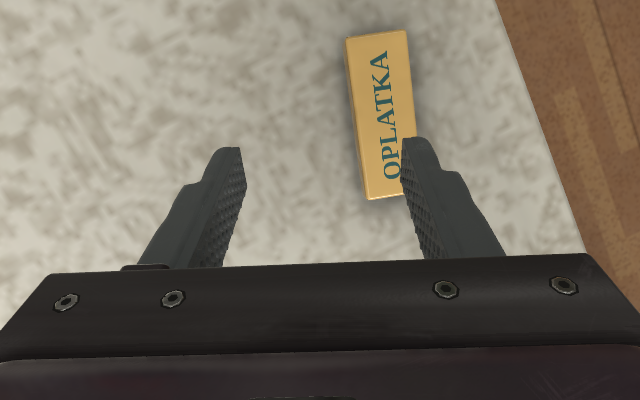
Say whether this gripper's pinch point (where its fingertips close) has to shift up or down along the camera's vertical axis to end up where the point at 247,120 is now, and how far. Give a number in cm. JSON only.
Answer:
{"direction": "up", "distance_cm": 4.5}

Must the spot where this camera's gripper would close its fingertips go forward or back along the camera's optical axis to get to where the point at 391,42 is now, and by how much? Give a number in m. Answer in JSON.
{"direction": "forward", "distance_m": 0.113}

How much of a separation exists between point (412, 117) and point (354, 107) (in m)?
0.04

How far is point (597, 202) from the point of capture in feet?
3.83

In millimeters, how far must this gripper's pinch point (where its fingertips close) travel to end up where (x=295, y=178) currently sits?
146

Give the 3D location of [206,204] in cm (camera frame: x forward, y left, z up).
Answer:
(12.4, 3.6, -0.1)

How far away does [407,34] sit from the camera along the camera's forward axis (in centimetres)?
29.5

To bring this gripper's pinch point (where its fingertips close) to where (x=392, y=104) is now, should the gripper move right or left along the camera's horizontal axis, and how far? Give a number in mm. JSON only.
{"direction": "right", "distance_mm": 52}

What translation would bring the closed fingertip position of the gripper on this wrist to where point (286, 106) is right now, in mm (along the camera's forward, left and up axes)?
(135, 26, 56)

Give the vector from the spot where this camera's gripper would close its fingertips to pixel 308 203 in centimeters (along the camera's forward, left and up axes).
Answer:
(14.9, 1.0, -1.8)

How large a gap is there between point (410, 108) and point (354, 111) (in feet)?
0.14

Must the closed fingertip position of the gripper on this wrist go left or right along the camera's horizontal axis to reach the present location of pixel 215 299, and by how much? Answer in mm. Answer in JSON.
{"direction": "left", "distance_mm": 20}

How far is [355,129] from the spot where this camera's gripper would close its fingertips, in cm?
13.7

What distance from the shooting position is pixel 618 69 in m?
1.10

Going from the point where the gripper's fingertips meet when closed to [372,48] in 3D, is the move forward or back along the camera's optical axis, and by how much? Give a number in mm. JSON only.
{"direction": "forward", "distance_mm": 113}

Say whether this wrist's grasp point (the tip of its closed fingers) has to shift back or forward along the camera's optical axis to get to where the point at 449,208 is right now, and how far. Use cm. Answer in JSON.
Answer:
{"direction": "back", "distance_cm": 5.1}

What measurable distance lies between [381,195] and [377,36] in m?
0.11

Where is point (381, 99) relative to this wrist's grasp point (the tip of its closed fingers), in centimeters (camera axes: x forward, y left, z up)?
(12.0, -4.4, 5.8)

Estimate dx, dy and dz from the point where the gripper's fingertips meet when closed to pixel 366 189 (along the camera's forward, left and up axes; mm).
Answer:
(132, -35, -7)

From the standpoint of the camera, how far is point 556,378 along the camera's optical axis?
5.4 centimetres
